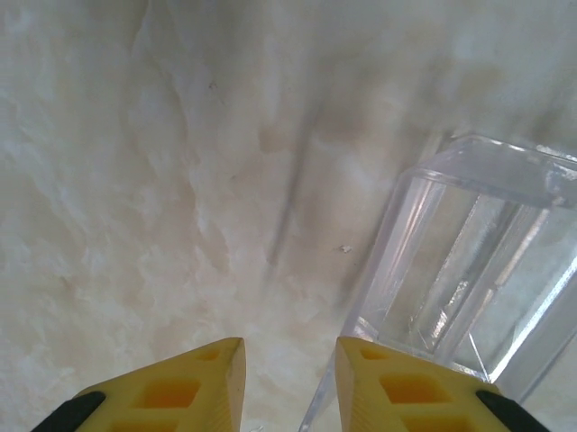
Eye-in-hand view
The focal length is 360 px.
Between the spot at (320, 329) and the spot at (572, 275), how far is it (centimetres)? I get 10.9 centimetres.
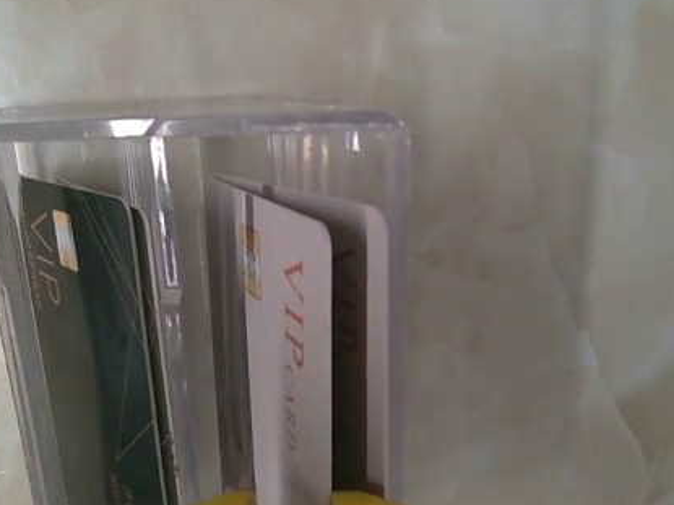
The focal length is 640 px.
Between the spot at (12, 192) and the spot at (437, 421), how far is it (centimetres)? I get 11.6 centimetres.
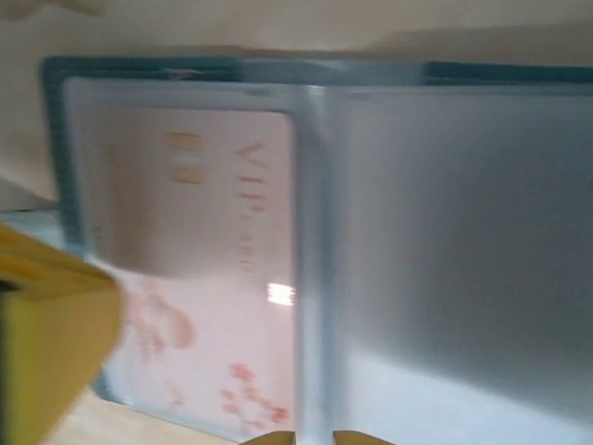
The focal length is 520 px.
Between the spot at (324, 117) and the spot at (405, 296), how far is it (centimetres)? I get 4.5 centimetres.
